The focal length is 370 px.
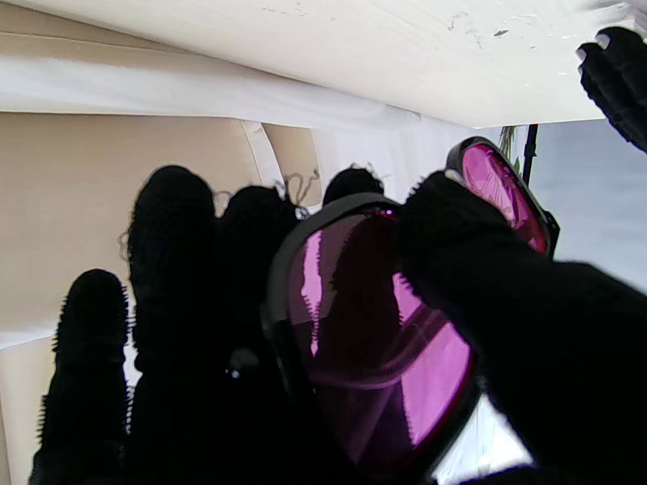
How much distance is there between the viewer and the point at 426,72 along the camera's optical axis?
50.2 cm

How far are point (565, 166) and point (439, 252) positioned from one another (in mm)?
1271

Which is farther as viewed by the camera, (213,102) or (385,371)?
(213,102)

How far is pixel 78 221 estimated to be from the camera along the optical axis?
33.8cm

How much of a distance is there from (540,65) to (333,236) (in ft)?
1.628

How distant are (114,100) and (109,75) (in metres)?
0.024

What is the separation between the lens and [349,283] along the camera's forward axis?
93mm

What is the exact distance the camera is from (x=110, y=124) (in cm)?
36.1

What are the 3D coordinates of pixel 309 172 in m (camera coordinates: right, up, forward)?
(-0.022, 0.104, 0.552)

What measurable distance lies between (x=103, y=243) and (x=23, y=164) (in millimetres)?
99

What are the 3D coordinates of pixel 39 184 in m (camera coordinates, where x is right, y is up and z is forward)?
(-0.264, 0.054, 0.316)

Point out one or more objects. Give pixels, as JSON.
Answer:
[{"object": "glasses", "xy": [381, 323]}]

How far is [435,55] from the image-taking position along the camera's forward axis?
436mm

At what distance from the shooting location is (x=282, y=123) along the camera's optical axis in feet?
1.665

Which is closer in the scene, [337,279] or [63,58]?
[337,279]

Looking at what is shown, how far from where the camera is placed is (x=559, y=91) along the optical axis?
22.79 inches

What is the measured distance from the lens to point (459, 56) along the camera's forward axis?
0.441 m

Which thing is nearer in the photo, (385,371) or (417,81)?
(385,371)
